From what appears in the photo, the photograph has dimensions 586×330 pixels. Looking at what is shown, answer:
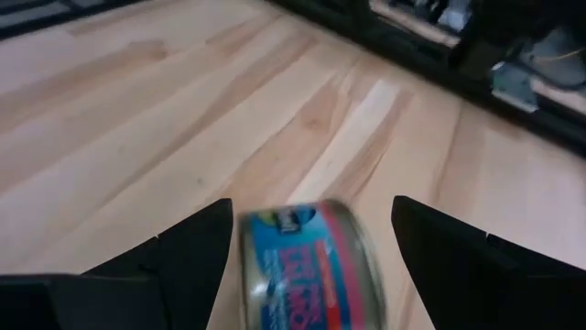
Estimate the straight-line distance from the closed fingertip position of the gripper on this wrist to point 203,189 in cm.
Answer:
11.5

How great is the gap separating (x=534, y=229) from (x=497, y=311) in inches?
9.68

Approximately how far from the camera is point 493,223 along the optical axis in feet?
0.791

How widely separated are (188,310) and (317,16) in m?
0.411

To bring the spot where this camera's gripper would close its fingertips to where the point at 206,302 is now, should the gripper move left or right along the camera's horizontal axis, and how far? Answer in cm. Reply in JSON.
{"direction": "left", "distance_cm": 3.4}

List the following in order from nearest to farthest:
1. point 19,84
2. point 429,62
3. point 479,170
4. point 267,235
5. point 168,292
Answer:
1. point 168,292
2. point 267,235
3. point 19,84
4. point 479,170
5. point 429,62

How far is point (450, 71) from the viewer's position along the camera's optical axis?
35.8 cm

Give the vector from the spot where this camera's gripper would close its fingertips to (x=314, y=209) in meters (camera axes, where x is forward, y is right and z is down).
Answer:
(0.009, -0.002, -0.001)

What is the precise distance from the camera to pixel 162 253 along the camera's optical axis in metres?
0.066

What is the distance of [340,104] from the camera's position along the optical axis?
0.984 feet

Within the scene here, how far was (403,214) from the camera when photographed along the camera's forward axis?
0.099 m

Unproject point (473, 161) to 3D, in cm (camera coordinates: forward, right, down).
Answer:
(28.8, 17.7, -0.2)

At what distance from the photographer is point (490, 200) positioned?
0.258m

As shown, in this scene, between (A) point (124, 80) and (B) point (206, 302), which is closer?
(B) point (206, 302)

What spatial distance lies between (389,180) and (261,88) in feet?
0.476

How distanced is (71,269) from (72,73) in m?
0.171

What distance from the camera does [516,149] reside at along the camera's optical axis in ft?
1.052

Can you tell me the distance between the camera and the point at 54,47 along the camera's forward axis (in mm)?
259

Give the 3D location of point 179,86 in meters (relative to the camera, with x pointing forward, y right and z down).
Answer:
(0.263, -0.098, -0.068)

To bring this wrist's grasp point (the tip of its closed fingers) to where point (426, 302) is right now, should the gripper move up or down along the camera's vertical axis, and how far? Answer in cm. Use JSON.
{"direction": "down", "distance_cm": 2.2}

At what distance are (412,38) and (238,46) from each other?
0.234 m

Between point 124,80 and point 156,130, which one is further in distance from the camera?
point 124,80

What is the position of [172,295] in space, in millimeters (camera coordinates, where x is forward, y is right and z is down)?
(63, -25, 28)

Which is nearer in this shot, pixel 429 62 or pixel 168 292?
pixel 168 292

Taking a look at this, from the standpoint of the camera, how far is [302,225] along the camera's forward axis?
0.110 metres

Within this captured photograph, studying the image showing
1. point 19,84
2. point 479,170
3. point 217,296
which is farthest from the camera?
point 479,170

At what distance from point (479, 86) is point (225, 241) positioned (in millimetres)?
370
